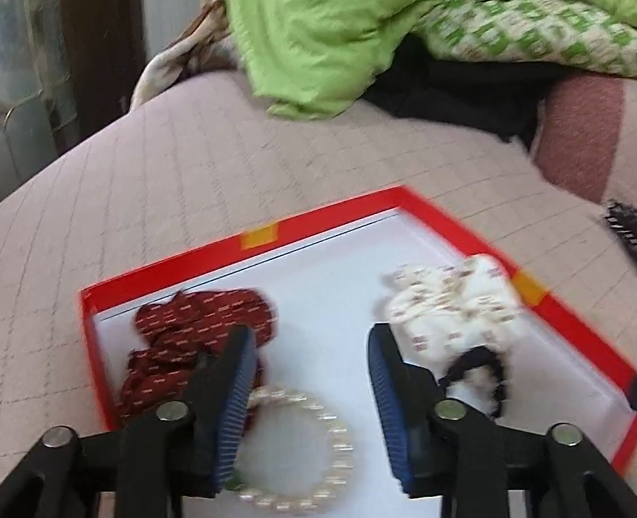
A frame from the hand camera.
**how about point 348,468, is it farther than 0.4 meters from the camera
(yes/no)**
no

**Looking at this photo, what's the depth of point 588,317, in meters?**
approximately 0.270 meters

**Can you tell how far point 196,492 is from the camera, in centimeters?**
approximately 6.6 centimeters

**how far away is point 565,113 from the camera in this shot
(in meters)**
approximately 0.432 meters

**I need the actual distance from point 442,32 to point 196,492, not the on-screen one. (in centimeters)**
approximately 54.2 centimeters

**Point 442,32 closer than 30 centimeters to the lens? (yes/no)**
no

